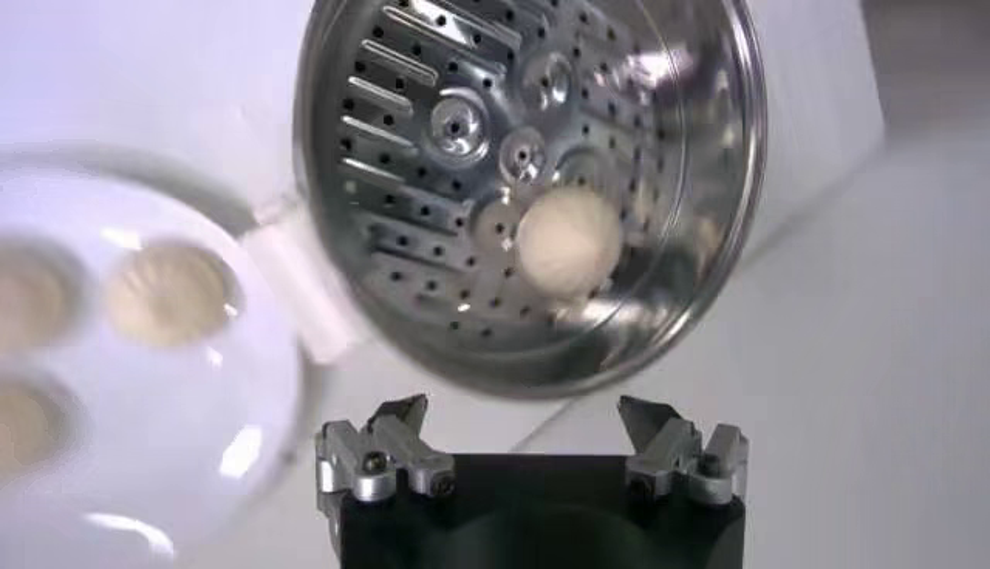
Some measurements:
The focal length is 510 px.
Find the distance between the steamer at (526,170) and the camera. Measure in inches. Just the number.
13.9
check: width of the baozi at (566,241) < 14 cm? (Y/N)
Y.
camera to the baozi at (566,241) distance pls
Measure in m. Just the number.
0.329
